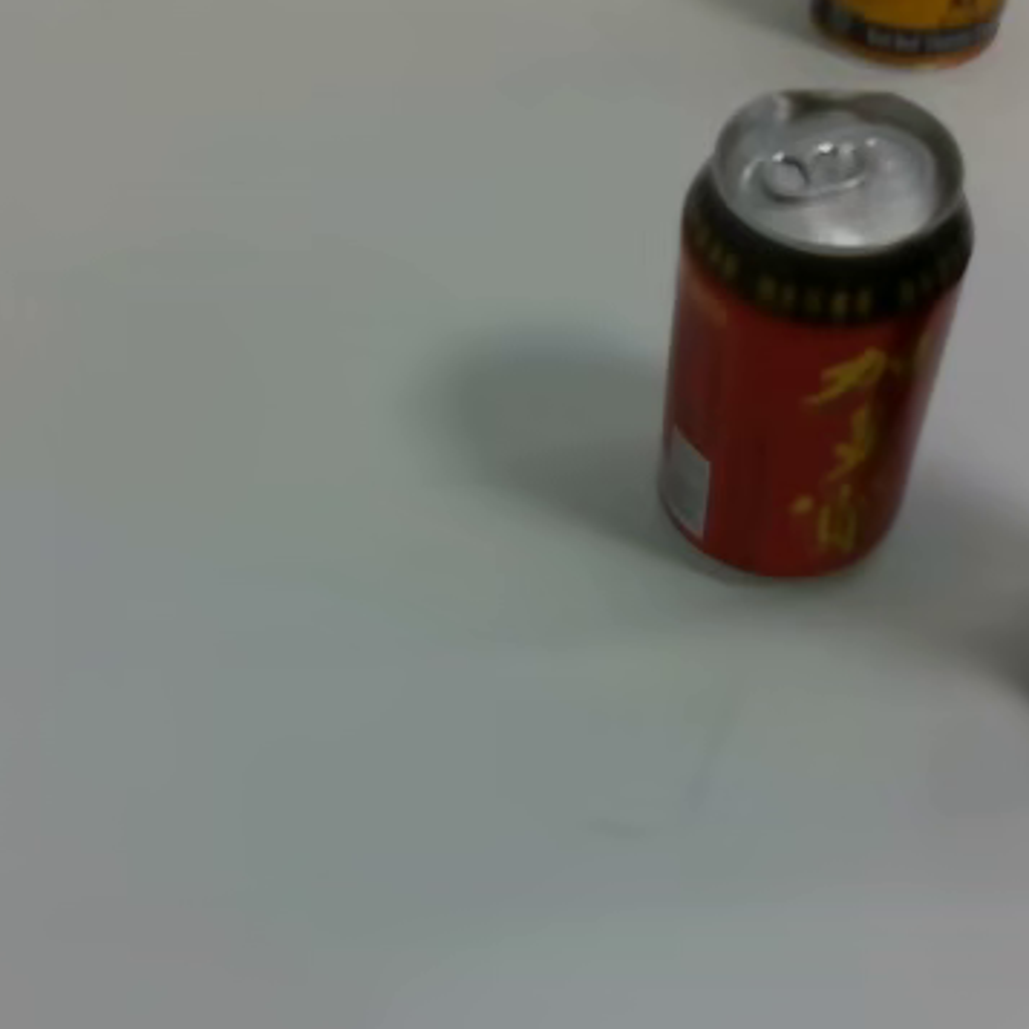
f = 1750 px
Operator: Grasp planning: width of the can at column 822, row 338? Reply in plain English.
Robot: The physical width of the can at column 822, row 338 comes out to 6.1 cm.
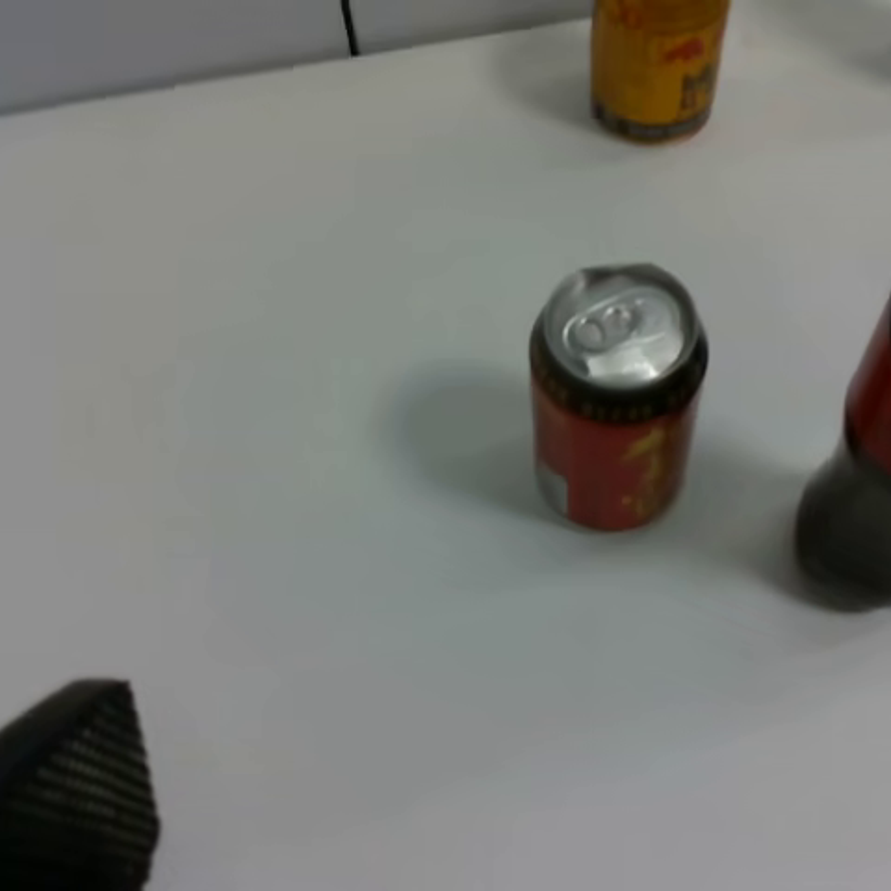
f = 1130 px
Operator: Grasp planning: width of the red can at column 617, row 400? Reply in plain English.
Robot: The physical width of the red can at column 617, row 400 comes out to 5.7 cm.
